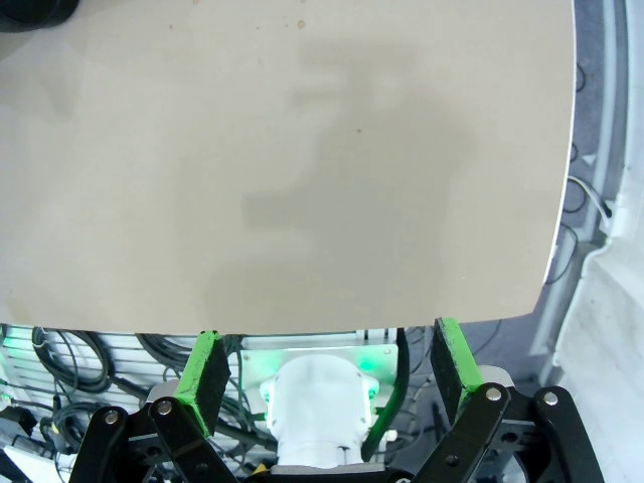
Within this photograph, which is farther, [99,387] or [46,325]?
[99,387]

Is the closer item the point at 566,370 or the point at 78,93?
the point at 78,93

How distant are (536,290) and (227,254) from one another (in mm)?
298

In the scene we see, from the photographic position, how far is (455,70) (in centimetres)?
23.5

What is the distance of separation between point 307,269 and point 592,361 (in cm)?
147.9

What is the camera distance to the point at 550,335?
1508 mm

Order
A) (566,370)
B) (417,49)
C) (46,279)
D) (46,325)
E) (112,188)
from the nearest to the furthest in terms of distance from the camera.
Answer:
1. (417,49)
2. (112,188)
3. (46,279)
4. (46,325)
5. (566,370)

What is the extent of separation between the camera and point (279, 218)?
0.288m

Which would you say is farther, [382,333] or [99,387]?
[99,387]

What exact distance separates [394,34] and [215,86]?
0.134 meters

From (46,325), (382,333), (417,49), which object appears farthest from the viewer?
(382,333)

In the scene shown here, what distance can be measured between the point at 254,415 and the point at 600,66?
1.580 m

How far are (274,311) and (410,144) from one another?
18.6 centimetres

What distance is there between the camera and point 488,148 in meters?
0.261

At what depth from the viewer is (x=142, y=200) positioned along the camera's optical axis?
27.8 cm

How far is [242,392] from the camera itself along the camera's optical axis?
57.3 cm

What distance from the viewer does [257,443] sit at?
23.55 inches

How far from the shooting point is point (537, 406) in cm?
8.1

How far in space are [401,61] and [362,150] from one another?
7.3cm

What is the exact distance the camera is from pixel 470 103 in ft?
0.806

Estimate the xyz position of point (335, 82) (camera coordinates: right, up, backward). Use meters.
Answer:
(0.009, 0.120, -0.241)

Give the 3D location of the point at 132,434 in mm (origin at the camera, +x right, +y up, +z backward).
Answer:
(-54, -52, -85)

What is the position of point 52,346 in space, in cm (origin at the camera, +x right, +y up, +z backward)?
(-51.7, -18.2, -54.4)
